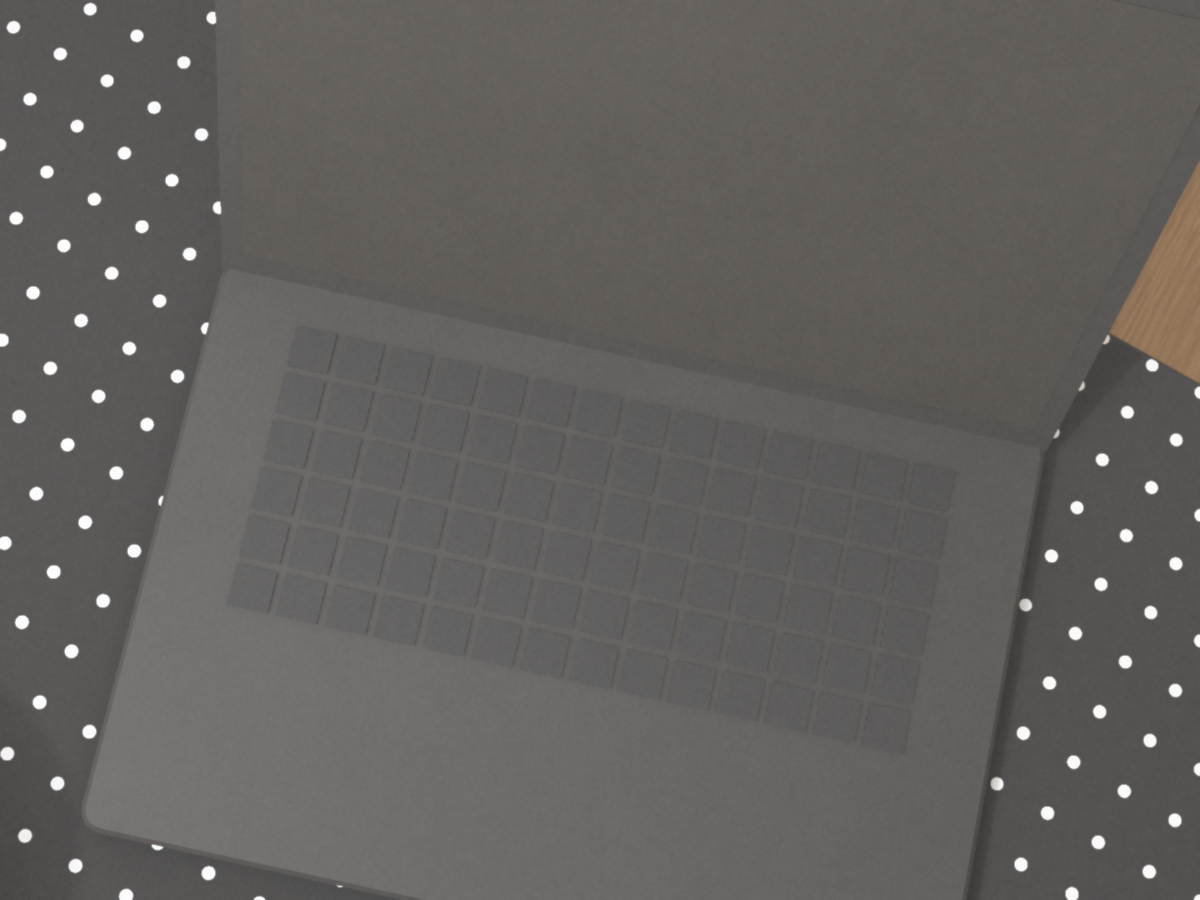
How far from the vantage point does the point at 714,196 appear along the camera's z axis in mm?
591

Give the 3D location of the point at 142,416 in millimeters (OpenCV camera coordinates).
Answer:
(-180, -13, 657)

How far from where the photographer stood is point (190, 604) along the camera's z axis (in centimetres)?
63.5

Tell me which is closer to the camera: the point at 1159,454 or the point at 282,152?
the point at 282,152

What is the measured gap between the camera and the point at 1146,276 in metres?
1.49

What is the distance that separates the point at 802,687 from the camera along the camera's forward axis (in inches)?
25.14

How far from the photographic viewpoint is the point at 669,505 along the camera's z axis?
64.7cm

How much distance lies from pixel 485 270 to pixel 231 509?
5.26 inches

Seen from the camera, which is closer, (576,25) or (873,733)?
(576,25)

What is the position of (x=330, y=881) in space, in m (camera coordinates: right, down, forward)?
(-0.100, 0.160, 0.622)

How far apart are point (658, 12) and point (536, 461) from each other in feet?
0.61

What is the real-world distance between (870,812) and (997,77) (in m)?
0.28

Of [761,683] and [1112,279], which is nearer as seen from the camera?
[1112,279]

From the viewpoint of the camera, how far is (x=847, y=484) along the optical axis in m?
0.65

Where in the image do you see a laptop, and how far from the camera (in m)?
(629,435), 0.650 m

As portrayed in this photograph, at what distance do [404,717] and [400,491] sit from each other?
86 mm

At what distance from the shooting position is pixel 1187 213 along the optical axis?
1.50 meters

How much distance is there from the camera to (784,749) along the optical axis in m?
0.64
